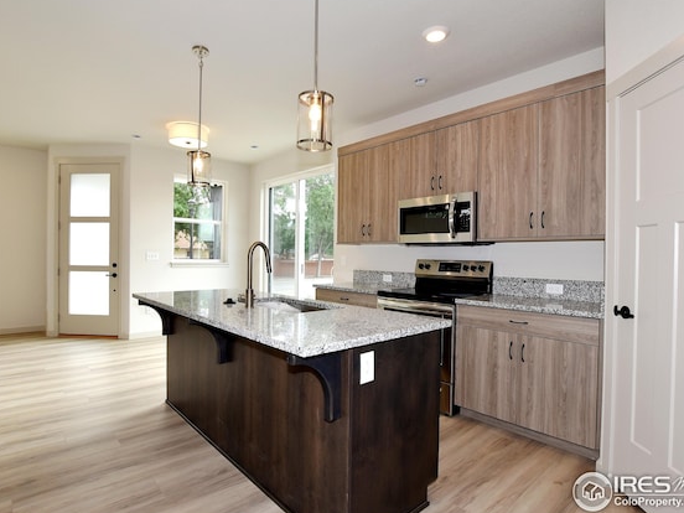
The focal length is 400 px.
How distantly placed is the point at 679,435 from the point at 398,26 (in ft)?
8.54

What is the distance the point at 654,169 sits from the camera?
1.92 m

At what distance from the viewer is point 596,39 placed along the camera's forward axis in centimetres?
275

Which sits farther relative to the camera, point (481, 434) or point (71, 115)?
point (71, 115)

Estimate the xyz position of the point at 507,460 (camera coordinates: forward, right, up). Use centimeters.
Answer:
(244, 98, -121)

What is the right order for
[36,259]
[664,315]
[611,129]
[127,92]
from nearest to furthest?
[664,315], [611,129], [127,92], [36,259]

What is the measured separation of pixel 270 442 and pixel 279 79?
278cm

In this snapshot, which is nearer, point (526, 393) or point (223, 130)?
point (526, 393)

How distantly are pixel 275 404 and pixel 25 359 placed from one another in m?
3.98

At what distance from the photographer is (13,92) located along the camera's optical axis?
11.9 ft

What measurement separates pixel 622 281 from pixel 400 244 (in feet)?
6.85

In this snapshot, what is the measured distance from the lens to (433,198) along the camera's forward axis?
3.37 metres

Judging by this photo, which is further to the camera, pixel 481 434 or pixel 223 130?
pixel 223 130

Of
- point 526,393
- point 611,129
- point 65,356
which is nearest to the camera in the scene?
point 611,129

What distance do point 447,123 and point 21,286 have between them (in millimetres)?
6143

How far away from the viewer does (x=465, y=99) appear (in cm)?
364

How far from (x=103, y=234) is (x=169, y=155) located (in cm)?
146

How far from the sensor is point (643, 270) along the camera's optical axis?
1.97 metres

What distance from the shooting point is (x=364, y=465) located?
1.63 m

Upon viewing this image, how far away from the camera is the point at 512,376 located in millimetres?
2730

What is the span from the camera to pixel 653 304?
1.91m

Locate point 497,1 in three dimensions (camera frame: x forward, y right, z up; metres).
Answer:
(2.34, 0.89, 1.46)

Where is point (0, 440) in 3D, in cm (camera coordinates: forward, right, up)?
(252, -220, -119)
